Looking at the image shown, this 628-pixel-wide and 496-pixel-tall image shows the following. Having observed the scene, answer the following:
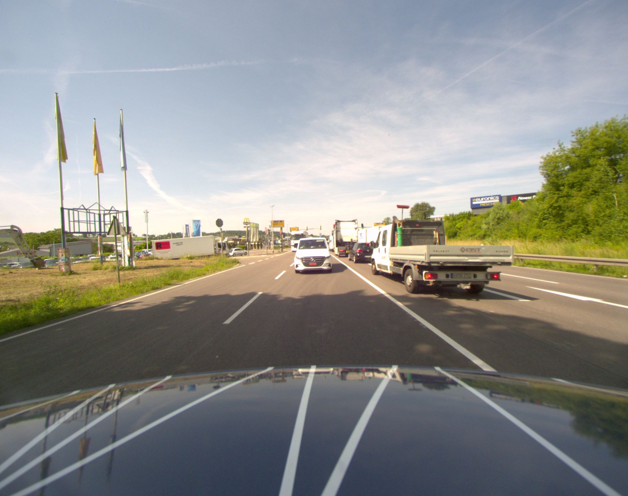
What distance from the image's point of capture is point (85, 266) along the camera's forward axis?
66.8ft

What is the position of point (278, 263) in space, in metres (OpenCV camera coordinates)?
(-3.04, 1.35, 20.64)

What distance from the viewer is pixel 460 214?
58.5 meters

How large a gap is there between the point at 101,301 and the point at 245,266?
36.6 ft

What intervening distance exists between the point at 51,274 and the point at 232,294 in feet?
50.5

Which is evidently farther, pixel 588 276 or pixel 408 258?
pixel 588 276

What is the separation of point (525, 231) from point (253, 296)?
36.6 m

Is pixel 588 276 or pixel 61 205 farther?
pixel 61 205

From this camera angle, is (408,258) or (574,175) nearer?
(408,258)

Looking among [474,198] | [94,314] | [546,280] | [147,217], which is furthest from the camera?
[474,198]

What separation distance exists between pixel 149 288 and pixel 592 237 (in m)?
33.4

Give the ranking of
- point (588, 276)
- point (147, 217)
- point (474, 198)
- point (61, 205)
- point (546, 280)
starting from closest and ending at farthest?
point (546, 280)
point (588, 276)
point (61, 205)
point (147, 217)
point (474, 198)

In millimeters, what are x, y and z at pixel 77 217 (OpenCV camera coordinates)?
(-16239, -2080, 16525)

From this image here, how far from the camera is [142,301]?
7827 millimetres

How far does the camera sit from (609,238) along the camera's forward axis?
20.7 meters

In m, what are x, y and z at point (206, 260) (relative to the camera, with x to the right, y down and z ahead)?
(-11.24, 1.30, 25.28)

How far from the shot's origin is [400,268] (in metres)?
8.37

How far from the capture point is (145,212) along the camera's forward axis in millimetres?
58743

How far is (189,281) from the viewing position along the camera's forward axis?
11.8 metres

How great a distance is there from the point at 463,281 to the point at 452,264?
670mm

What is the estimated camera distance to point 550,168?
1360 inches

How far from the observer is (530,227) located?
32.3 m

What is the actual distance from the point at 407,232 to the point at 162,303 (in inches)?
332
